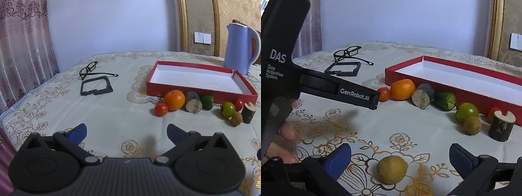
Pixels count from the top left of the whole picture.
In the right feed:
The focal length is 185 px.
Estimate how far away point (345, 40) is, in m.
1.28
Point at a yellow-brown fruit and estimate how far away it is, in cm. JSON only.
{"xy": [392, 169], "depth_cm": 16.1}
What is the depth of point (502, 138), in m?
0.23
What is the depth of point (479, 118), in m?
0.28
